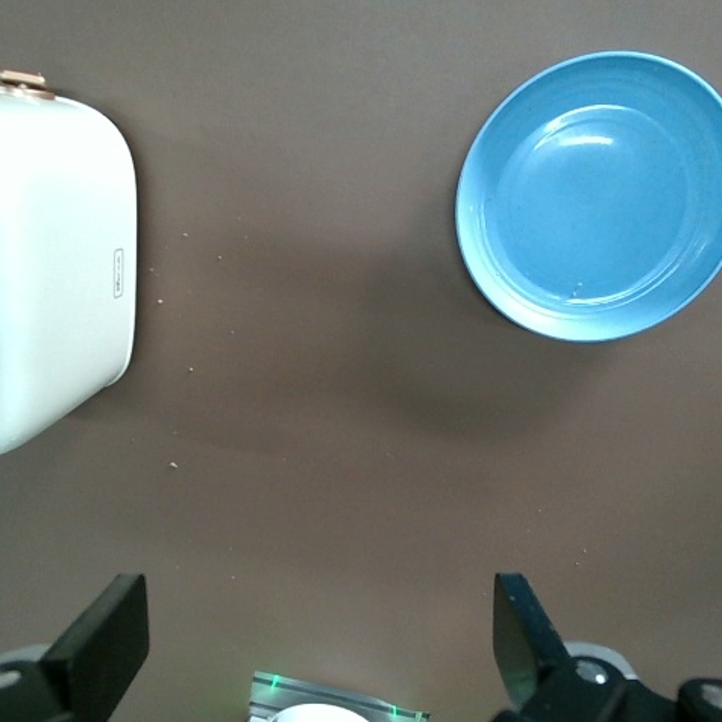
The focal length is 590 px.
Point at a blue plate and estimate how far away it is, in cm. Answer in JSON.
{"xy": [602, 197], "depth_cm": 42.9}
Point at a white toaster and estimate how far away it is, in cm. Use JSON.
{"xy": [2, 184], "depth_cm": 31.6}
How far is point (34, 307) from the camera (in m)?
0.35
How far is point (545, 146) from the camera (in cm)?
42.0
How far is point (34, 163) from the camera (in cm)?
33.7
